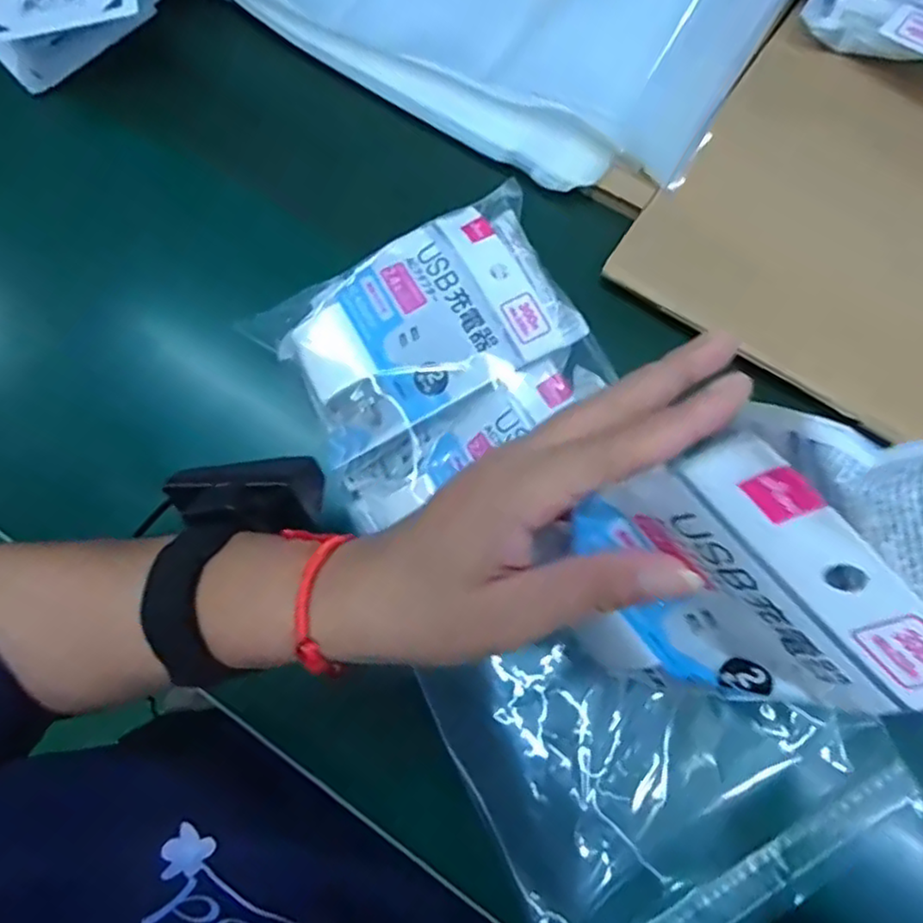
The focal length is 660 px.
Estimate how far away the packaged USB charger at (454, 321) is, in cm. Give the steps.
Edge pixels: (308, 387), (542, 268)
Real span ≈ 14.0 cm
Span in pixels = sqrt((542 - 308)^2 + (387 - 268)^2) = 263 px
Depth = focal length * real span / span in pixels = 660 * 14.0 / 263 = 35.1 cm
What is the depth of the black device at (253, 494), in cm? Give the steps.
Edge pixels: (163, 492), (324, 487)
Real span ≈ 7.5 cm
Span in pixels = sqrt((324 - 163)^2 + (492 - 487)^2) = 161 px
Depth = focal length * real span / span in pixels = 660 * 7.5 / 161 = 30.7 cm
